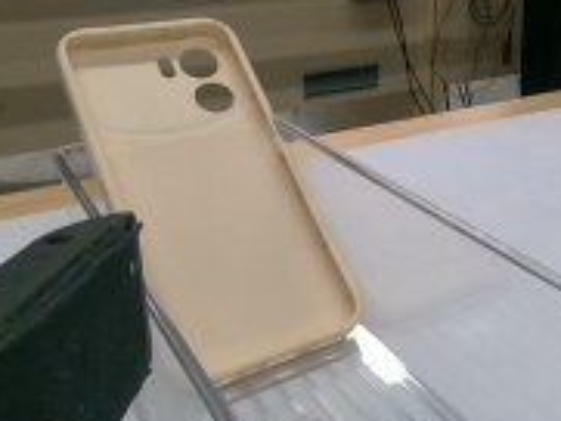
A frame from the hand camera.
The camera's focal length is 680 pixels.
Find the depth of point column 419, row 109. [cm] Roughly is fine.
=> About 181 centimeters.
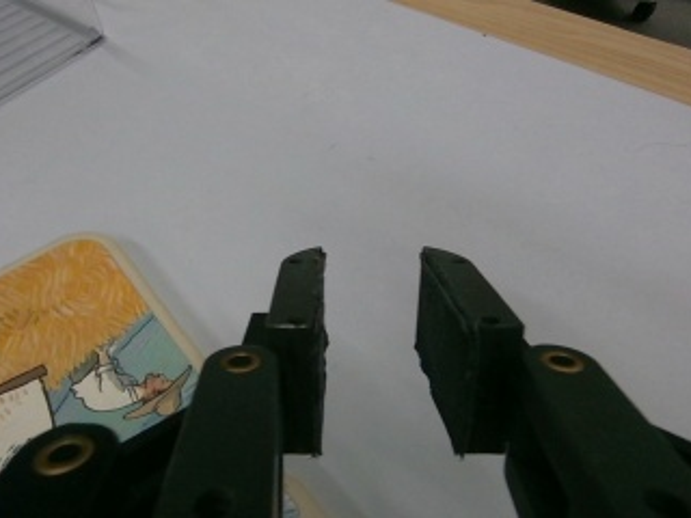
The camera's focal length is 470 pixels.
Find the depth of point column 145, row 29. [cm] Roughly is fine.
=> About 25 centimeters.
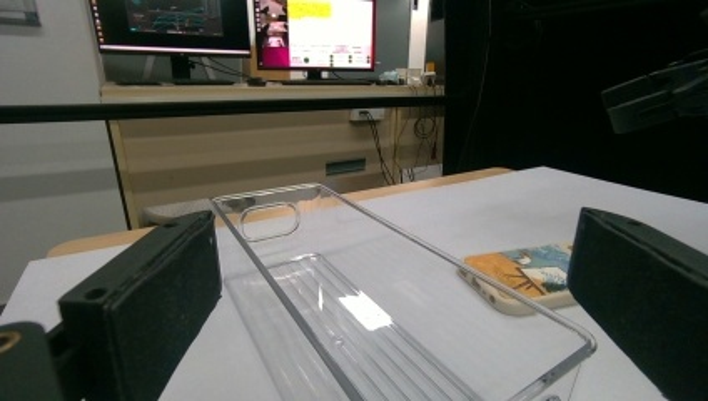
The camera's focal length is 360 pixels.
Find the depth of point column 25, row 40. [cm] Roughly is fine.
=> About 101 centimeters.
